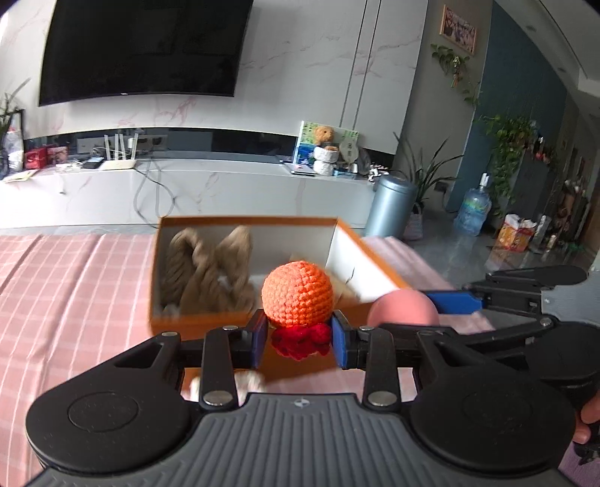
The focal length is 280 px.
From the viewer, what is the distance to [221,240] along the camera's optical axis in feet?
1.37

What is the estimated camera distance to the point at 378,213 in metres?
1.59

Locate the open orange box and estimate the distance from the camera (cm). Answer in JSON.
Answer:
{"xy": [379, 270], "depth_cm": 38.1}

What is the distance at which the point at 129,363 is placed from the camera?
0.07m

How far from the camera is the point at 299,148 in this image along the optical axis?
1647mm

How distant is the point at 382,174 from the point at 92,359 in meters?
1.76

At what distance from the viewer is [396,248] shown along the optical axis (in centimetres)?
69.2

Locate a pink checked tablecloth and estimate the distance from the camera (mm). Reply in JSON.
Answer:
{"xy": [75, 284], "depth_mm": 351}

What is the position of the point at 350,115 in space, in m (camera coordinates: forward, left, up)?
(1.635, -0.315, 0.863)

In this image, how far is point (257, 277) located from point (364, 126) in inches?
62.34

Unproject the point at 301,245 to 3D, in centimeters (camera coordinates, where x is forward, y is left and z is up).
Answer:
(47.9, -0.1, 0.9)

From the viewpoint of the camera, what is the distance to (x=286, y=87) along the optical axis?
4.701 ft

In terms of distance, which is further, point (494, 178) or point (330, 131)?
point (494, 178)

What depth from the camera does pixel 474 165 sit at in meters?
2.15

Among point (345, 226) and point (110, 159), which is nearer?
point (345, 226)

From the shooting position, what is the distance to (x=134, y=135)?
1.27 meters

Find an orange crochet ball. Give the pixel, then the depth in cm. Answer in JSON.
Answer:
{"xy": [297, 292], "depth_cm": 13.4}

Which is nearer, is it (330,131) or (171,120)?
(171,120)

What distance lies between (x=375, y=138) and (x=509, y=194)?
4.959 feet

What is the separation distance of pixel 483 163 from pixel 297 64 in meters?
1.94
